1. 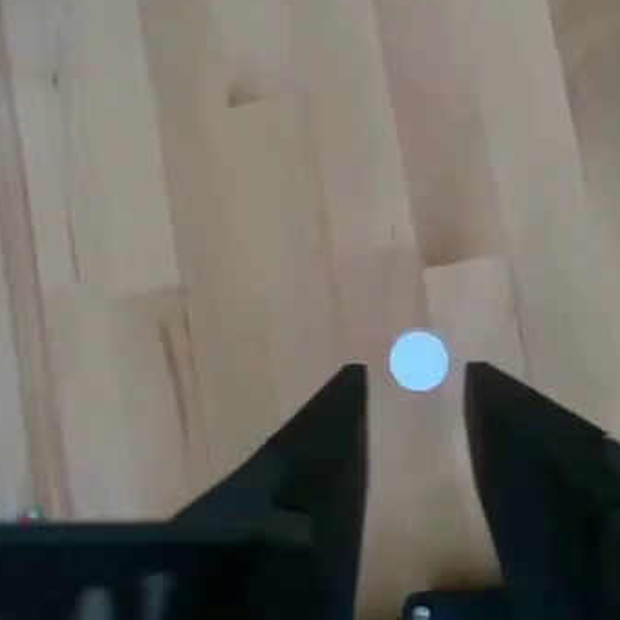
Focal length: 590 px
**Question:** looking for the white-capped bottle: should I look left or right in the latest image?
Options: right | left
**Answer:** right

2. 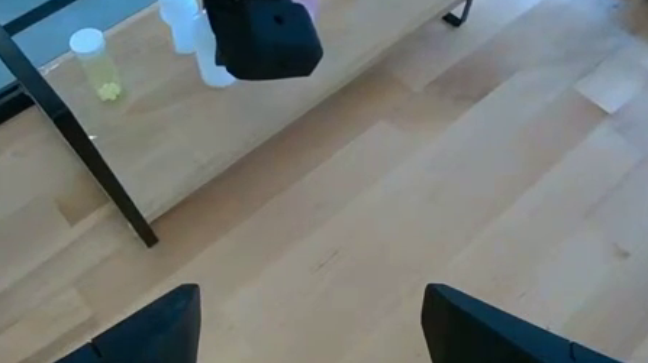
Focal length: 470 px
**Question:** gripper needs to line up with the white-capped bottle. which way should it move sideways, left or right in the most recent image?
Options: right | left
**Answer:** left

